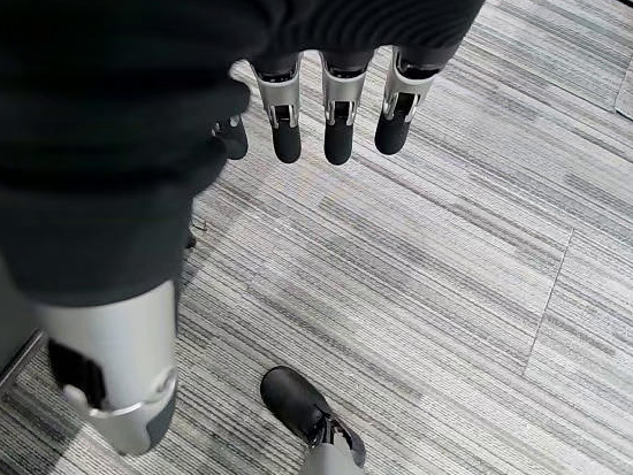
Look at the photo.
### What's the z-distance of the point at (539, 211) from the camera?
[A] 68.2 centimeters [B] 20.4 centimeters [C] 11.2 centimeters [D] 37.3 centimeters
A

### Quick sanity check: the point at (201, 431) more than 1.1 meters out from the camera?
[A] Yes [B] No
B

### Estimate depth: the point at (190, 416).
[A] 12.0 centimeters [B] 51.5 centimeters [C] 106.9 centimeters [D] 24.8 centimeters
B

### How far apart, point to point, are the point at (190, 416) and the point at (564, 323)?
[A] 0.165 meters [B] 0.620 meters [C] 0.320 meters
B

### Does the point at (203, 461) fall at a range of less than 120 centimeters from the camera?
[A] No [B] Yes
B

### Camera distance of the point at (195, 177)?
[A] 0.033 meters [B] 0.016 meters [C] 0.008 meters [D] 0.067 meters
D

